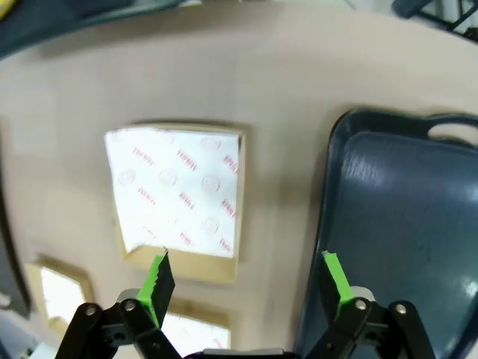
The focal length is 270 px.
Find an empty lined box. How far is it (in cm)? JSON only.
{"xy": [178, 191], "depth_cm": 27.5}
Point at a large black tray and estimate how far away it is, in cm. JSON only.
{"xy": [403, 224], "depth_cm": 24.0}
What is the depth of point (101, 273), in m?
0.326
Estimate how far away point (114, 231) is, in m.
0.303
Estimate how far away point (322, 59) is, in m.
0.222
